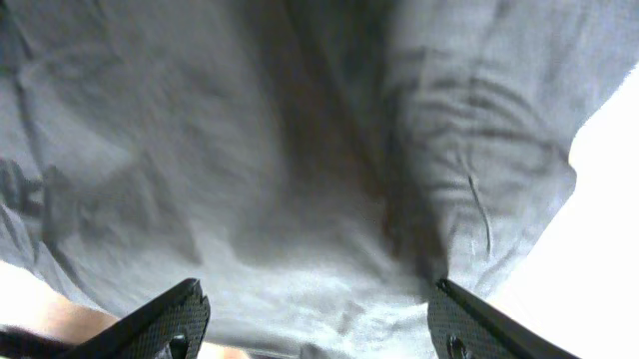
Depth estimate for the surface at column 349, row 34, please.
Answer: ~0.109 meters
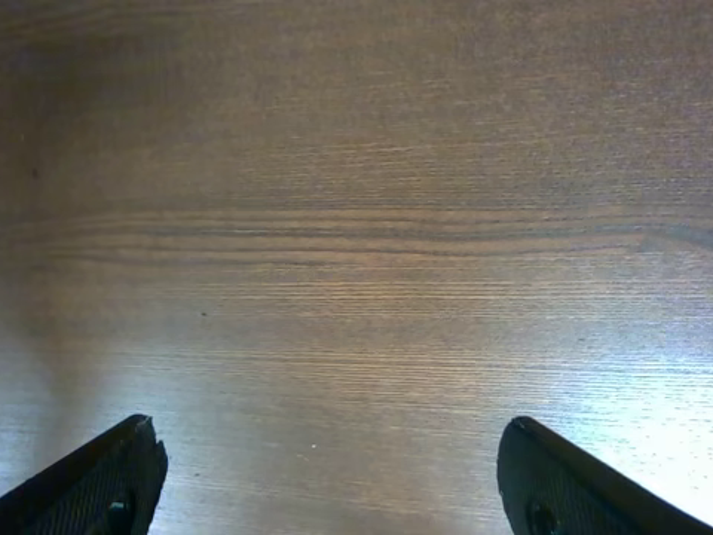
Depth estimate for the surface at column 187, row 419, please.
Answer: ~0.354 meters
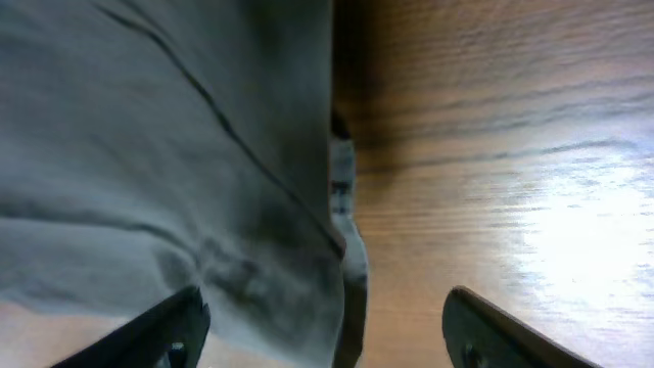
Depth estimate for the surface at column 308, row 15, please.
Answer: ~0.098 meters
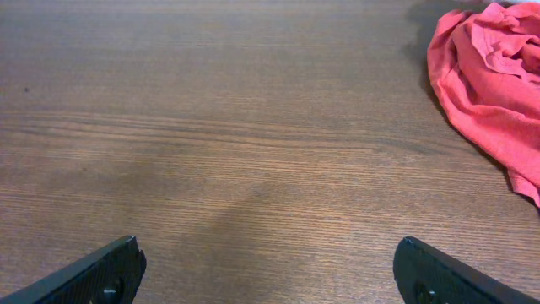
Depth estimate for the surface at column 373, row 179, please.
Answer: ~0.245 meters
